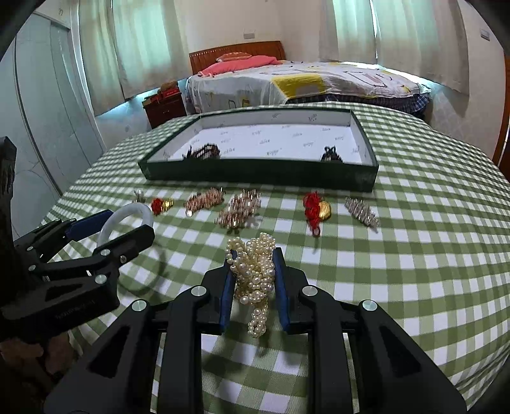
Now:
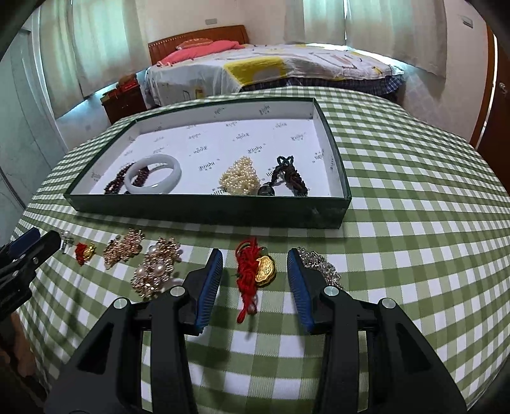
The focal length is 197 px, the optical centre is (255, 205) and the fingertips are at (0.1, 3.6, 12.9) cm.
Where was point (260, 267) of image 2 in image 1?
[321, 207]
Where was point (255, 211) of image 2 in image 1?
[312, 175]
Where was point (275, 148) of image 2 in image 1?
[323, 144]
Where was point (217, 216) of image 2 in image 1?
[286, 178]
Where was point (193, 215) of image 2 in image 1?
[270, 177]
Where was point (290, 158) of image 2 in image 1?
[333, 148]
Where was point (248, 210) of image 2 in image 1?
[307, 173]
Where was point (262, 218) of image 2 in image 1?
[319, 180]
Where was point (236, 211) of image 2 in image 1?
[299, 172]
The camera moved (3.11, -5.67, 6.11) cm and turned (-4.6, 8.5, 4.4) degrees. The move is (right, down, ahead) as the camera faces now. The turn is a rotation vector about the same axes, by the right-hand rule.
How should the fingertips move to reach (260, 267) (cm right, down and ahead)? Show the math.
Match in image 1: (321, 207)
Lens distortion: small
With the camera's turn undone = (321, 207) rotated by (4.6, -8.5, -4.4) degrees = (289, 188)
Shift in y = 188 - 267 = -79 px
Pixels from centre = 188 - 205 = -17 px
Depth = (focal length · move down - pixels from centre · move ahead) / shift = (197 · (-5.67) - (-17) · 6.11) / (-79) = (-1116.99 - (-103.87)) / (-79) = -1013.12 / (-79) = 12.8 cm
Right of the camera = (x - centre x) · depth / focal length = (260 - 255) · 12.8 / 197 = 0.3 cm
Down from the camera = (y - centre y) · depth / focal length = (267 - 205) · 12.8 / 197 = 4.0 cm
From the fingertips = (right, down, depth) - fingertips = (0.3, 4.0, 12.8) - (0.1, 3.6, 12.9) = (0.2, 0.4, -0.1) cm
Between the fingers? yes
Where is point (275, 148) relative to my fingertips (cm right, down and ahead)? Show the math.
Match in image 1: (323, 144)
Lens distortion: too large to triangulate
Depth ≈ 22.3 cm
Right of the camera ≈ 2.4 cm
Down from the camera ≈ -6.6 cm
From the fingertips = (right, down, depth) - fingertips = (2.4, -6.6, 22.3) - (0.1, 3.6, 12.9) = (2.3, -10.2, 9.4) cm
Between the fingers? no
